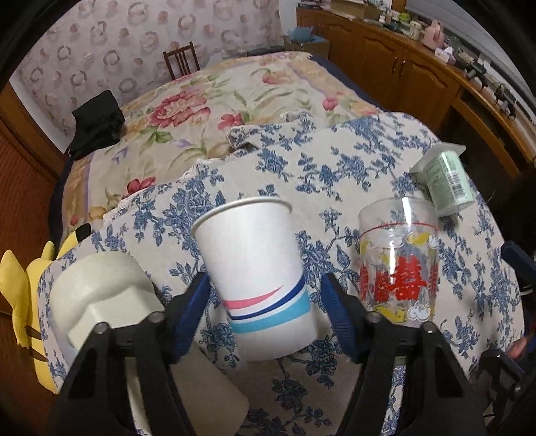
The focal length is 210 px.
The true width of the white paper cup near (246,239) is 5 centimetres.
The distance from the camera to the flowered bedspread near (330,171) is 19 centimetres.
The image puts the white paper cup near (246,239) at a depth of 10 centimetres.
